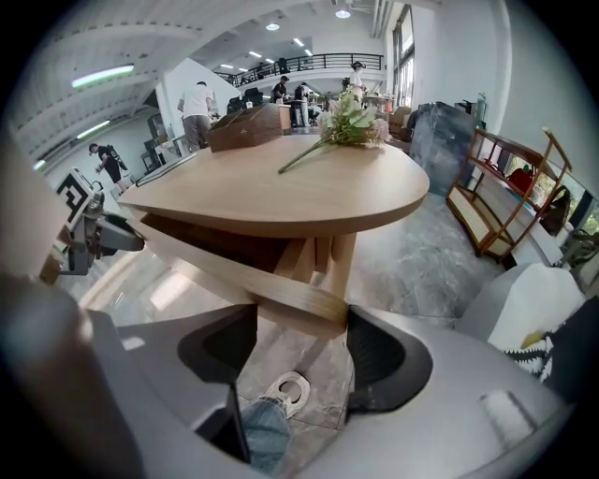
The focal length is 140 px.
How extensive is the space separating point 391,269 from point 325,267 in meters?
0.493

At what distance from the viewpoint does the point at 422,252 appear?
57.3 centimetres

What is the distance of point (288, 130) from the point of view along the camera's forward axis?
1960mm

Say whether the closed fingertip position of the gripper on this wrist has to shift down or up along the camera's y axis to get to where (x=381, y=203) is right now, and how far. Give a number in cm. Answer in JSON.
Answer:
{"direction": "up", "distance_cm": 7.8}

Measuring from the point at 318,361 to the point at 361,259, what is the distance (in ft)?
1.391

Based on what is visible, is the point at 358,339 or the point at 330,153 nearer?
the point at 358,339

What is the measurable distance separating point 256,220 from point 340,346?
462 mm

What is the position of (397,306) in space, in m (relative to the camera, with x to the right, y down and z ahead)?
(0.346, 0.251, 0.421)

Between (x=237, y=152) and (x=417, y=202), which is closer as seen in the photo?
(x=417, y=202)

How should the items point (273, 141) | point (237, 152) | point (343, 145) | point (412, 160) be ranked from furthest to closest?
point (273, 141), point (237, 152), point (343, 145), point (412, 160)

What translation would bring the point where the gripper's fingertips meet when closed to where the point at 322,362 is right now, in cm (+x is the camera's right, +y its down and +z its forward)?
(6.9, 31.8, 22.5)

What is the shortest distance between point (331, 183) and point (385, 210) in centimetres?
5.5

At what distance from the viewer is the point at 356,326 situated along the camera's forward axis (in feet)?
0.230

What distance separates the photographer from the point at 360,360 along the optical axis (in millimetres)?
63

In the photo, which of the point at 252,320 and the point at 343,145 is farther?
the point at 343,145

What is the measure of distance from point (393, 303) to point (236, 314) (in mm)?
557

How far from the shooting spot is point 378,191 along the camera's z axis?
11.1 cm

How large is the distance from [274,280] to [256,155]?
24.9 cm

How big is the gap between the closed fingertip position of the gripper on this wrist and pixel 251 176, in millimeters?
145

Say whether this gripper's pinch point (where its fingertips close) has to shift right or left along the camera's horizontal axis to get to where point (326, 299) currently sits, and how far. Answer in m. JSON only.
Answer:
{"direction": "right", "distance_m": 0.020}

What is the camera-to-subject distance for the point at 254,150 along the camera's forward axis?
0.947 ft

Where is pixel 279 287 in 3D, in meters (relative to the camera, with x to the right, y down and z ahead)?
(-0.012, 0.029, 0.077)

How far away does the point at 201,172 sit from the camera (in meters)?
0.208

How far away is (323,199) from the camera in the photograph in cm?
10.4

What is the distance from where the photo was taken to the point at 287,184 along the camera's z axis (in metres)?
0.128

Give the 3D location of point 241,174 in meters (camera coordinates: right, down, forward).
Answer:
(-0.078, -0.081, 0.165)

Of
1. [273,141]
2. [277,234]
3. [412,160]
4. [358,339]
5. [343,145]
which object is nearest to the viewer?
[358,339]
